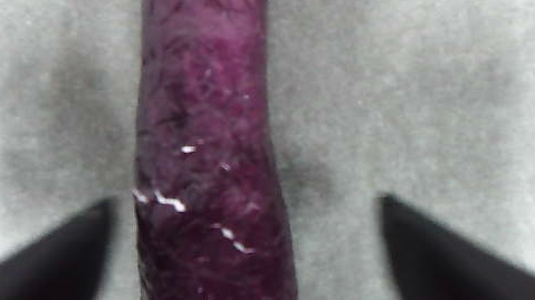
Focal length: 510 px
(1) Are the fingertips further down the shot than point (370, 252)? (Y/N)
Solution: N
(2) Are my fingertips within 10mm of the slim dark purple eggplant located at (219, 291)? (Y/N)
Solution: N
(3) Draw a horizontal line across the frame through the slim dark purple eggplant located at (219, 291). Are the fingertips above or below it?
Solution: above
